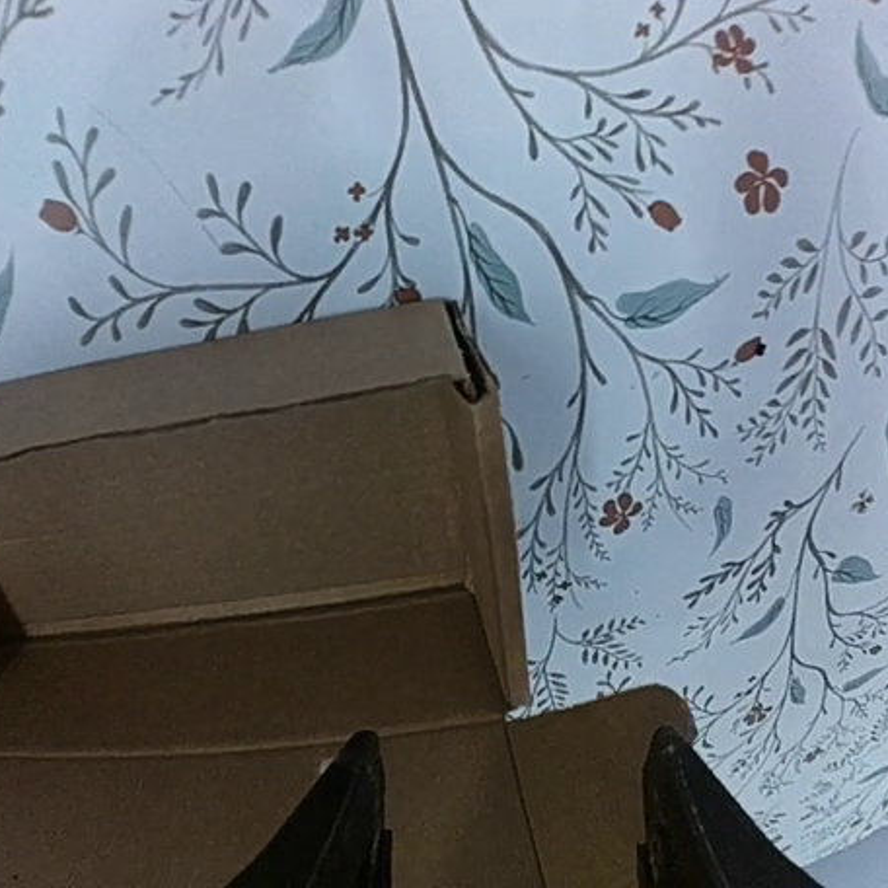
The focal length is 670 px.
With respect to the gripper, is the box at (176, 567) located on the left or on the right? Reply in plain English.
For alignment with the box at (176, 567), the direction of travel is left.

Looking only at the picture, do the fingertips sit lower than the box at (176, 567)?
Yes.

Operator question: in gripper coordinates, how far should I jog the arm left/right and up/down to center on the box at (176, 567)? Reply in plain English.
To line the gripper up with the box at (176, 567) in its own frame, it should move 9.8 cm to the left and 2.8 cm down.

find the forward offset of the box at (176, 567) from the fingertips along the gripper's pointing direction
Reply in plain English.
Projected onto the approach axis, the distance from the fingertips to the box at (176, 567) comes to 8.0 cm.

